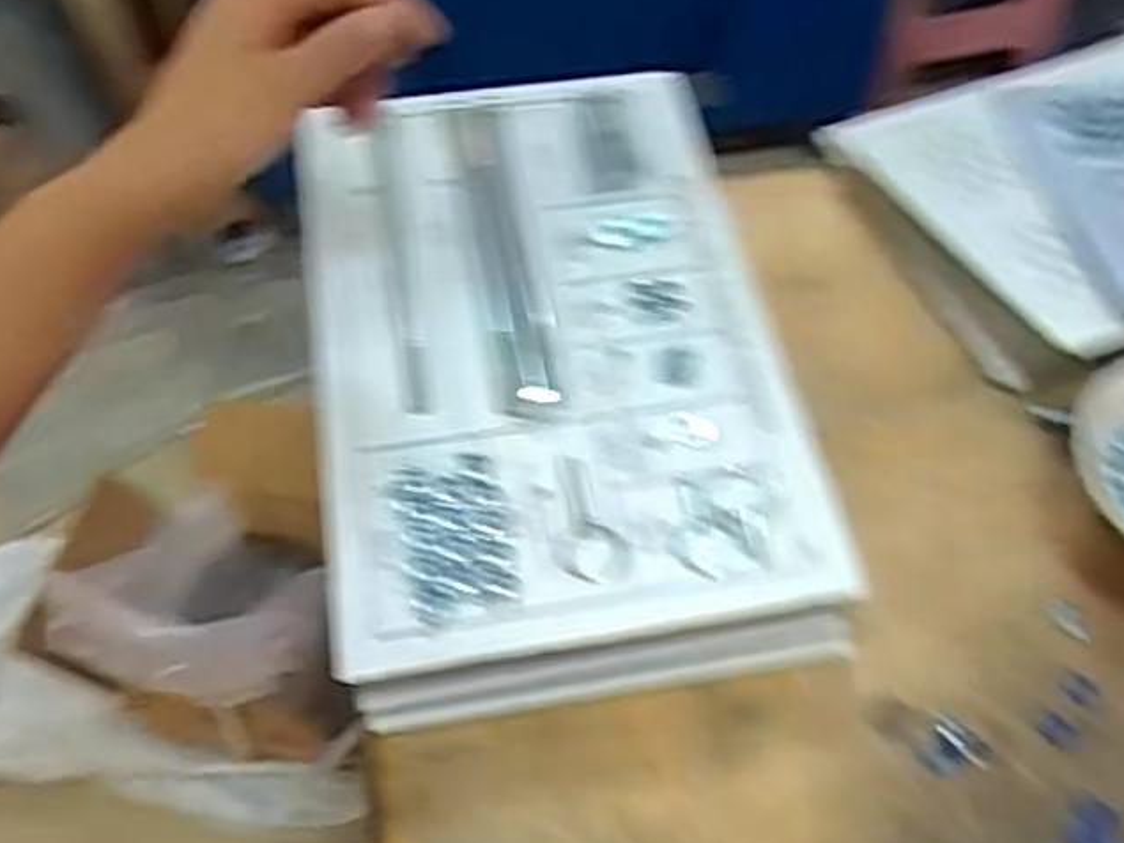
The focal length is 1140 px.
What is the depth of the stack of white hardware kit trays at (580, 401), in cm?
60.1
